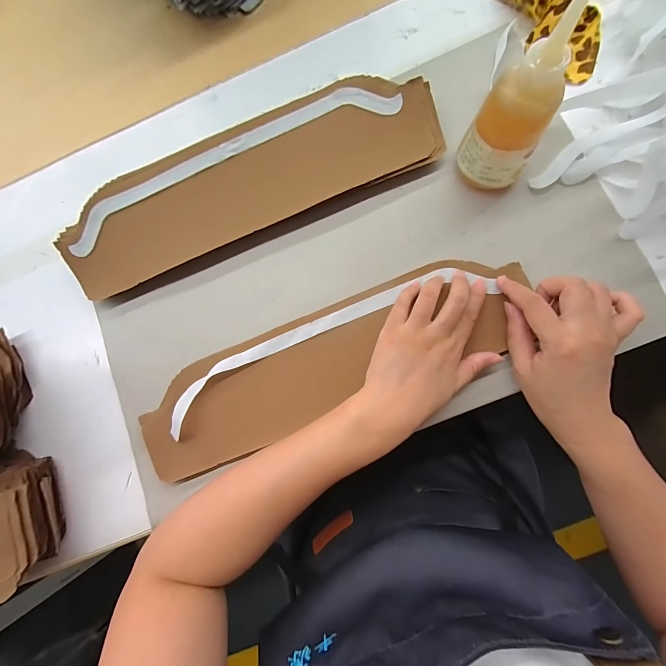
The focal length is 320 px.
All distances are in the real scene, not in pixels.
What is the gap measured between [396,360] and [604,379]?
17.4 cm

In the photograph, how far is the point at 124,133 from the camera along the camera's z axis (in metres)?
0.39

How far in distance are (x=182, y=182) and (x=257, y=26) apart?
9.01 inches

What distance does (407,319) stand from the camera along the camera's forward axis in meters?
0.29

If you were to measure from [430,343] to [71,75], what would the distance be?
1.792ft

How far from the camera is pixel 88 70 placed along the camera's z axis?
0.40 meters

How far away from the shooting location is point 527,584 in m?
0.23

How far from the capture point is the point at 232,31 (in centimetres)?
39.6

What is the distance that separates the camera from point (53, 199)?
391 millimetres

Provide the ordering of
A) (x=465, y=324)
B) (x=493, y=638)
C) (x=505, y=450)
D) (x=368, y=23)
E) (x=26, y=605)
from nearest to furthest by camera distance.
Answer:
(x=493, y=638) → (x=465, y=324) → (x=368, y=23) → (x=505, y=450) → (x=26, y=605)

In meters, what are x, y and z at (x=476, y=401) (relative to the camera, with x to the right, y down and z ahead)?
(0.139, 0.066, 0.308)

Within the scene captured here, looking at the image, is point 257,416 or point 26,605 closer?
point 257,416

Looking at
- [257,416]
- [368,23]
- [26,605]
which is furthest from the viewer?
[26,605]

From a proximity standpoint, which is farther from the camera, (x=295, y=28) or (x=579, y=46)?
(x=295, y=28)

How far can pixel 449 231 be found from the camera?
333 millimetres

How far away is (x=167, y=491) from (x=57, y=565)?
12.3 cm

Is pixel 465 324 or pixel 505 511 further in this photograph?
pixel 505 511

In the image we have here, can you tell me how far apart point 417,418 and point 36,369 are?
1.409 ft

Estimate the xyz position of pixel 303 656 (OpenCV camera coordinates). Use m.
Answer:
(-0.022, 0.239, 0.235)

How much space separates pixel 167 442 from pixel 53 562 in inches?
6.07

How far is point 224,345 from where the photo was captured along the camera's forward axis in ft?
1.20

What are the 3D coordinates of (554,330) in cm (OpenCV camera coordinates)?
(17.9, -0.2, 25.7)

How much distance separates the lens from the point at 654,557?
265mm
